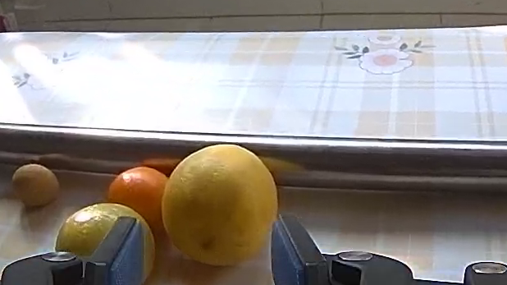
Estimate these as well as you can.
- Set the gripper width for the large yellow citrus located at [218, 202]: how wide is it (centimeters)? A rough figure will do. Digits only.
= 5
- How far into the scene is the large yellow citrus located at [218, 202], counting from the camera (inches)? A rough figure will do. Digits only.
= 11
